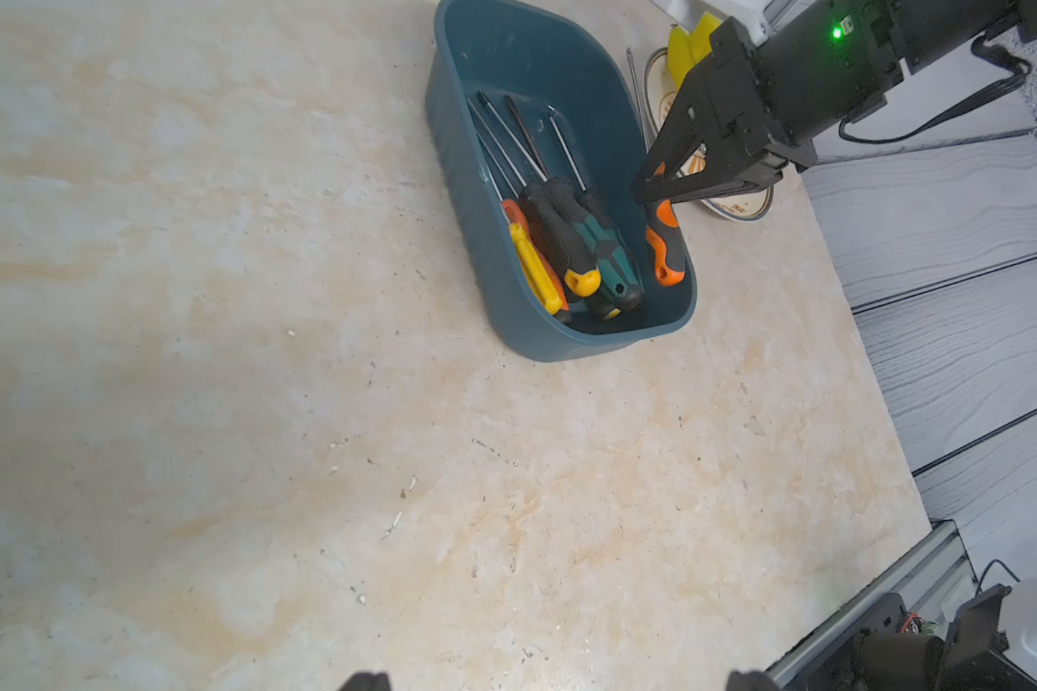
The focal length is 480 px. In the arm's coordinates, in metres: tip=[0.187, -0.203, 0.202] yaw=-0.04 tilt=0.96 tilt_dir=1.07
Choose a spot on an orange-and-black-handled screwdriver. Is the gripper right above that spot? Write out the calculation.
Orange-and-black-handled screwdriver: pixel (664, 247)
Going straight down, the gripper lands at: (344, 633)
Error right in the image ~ 0.178 m
Error up in the image ~ 0.242 m
Image right, in the arm's axes = (cos(yaw), sin(yaw)) = (cos(-0.04), sin(-0.04)) = (0.999, -0.040)
Image up, in the arm's axes = (-sin(yaw), cos(yaw)) = (0.040, 0.999)
Move = error right * image right + error up * image up = 0.178 * (0.999, -0.040) + 0.242 * (0.040, 0.999) = (0.188, 0.235) m
Goal = tip + move = (0.187, -0.203) + (0.188, 0.235) = (0.375, 0.032) m
Length of the move = sqrt(0.188**2 + 0.235**2) = 0.301 m
Lined up (within 0.02 m)? 0.301 >= 0.02, so no
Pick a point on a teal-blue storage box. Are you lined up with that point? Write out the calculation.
Teal-blue storage box: pixel (514, 42)
Going straight down, the gripper lands at: (344, 633)
Error right in the image ~ 0.063 m
Error up in the image ~ 0.386 m
Image right, in the arm's axes = (cos(yaw), sin(yaw)) = (cos(-0.04), sin(-0.04)) = (0.999, -0.040)
Image up, in the arm's axes = (-sin(yaw), cos(yaw)) = (0.040, 0.999)
Move = error right * image right + error up * image up = 0.063 * (0.999, -0.040) + 0.386 * (0.040, 0.999) = (0.078, 0.383) m
Goal = tip + move = (0.187, -0.203) + (0.078, 0.383) = (0.265, 0.180) m
Length of the move = sqrt(0.078**2 + 0.383**2) = 0.391 m
Lined up (within 0.02 m)? 0.391 >= 0.02, so no
